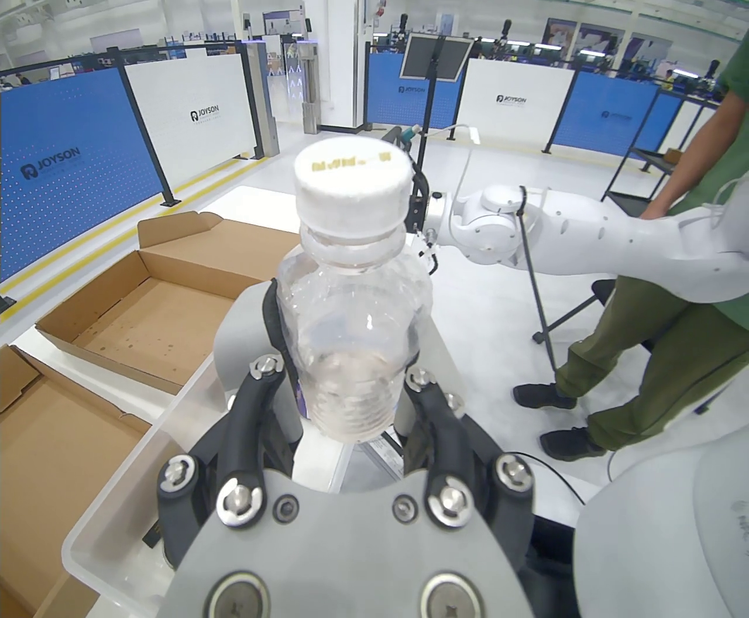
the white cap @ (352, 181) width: 3 centimeters
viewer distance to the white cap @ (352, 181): 7 centimeters
